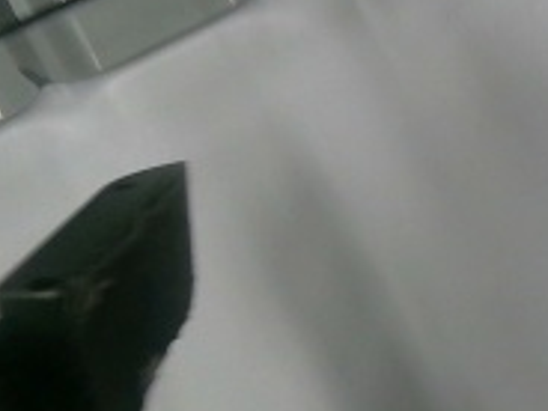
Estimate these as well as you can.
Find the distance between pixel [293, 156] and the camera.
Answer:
Approximately 6.5 inches.
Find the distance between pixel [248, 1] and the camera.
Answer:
Approximately 6.6 inches.
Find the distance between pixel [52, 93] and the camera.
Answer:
Approximately 6.5 inches.
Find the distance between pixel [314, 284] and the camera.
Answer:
Approximately 6.4 inches.
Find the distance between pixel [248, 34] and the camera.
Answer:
Approximately 6.5 inches.
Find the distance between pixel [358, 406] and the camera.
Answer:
Approximately 6.4 inches.
